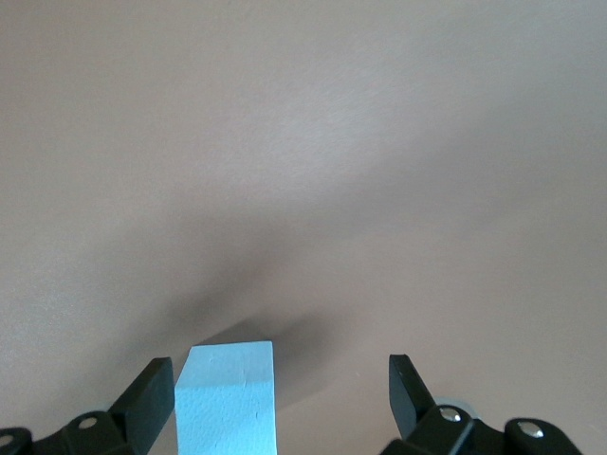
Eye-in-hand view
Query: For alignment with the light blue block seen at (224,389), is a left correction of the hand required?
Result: Yes
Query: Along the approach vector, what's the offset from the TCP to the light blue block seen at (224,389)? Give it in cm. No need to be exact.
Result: Around 5cm forward.
